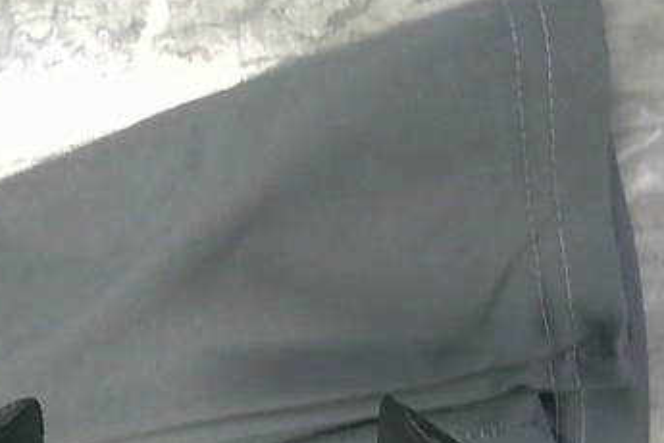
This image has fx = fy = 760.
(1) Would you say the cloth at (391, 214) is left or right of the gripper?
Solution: right
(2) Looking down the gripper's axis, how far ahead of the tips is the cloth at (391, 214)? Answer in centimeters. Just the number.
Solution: 6.4
